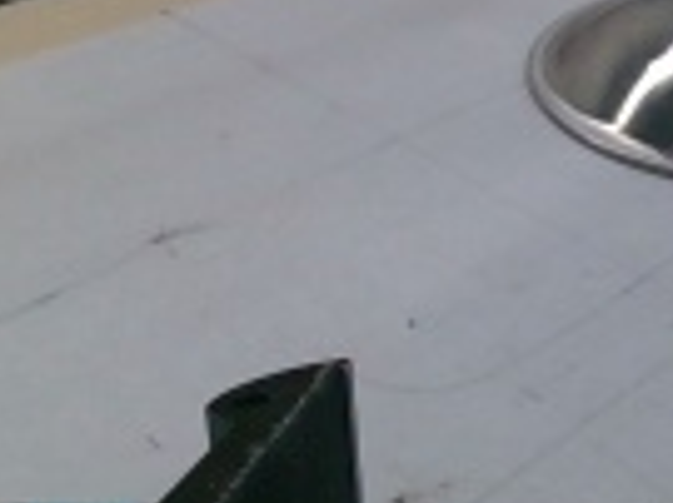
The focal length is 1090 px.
the spot at pixel x=301, y=176 depth value - 33.2 centimetres
the spot at pixel x=391, y=420 camera range - 24.4 centimetres
the spot at pixel x=585, y=321 ↔ the spot at pixel x=226, y=495 distance - 19.5 centimetres
Euclidean distance the spot at pixel x=301, y=176 to the spot at pixel x=77, y=371 - 9.3 centimetres
the spot at pixel x=226, y=495 camera depth - 8.1 centimetres
depth of the spot at pixel x=77, y=371 - 27.1 centimetres
distance from camera to the spot at pixel x=585, y=321 - 26.3 centimetres
line length the spot at pixel x=391, y=420 to the spot at pixel x=366, y=72 - 17.1 centimetres
